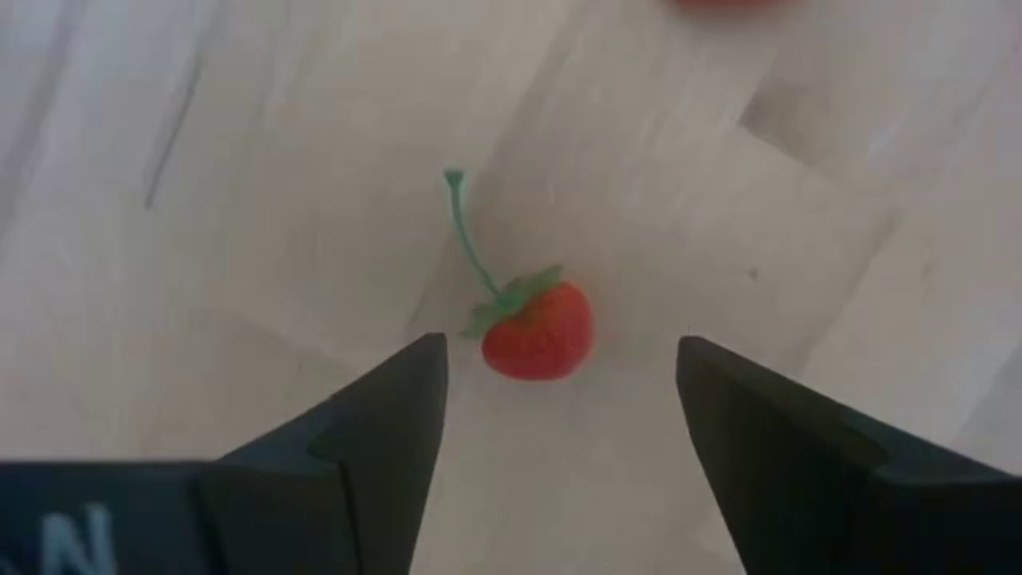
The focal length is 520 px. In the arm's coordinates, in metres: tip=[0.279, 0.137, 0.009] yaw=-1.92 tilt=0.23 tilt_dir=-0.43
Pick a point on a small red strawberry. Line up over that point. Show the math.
Small red strawberry: at (537, 329)
Spot straight below the gripper: (553, 363)
Gap right in the picture ≈ -0.004 m
Gap up in the picture ≈ 0.007 m
Picture right, in the arm's axes = (cos(yaw), sin(yaw)) = (cos(-1.92), sin(-1.92)) = (-0.342, -0.940)
Picture up, in the arm's axes = (-sin(yaw), cos(yaw)) = (0.940, -0.342)
Move = gap right · picture right + gap up · picture up = -0.004 · (-0.342, -0.940) + 0.007 · (0.940, -0.342) = (0.008, 0.001) m
New position = tip + move = (0.279, 0.137) + (0.008, 0.001) = (0.287, 0.138) m
Length of the move = √(0.008² + 0.001²) = 0.008 m
Lined up before the move (within 0.02 m)? 0.008 < 0.02, so yes
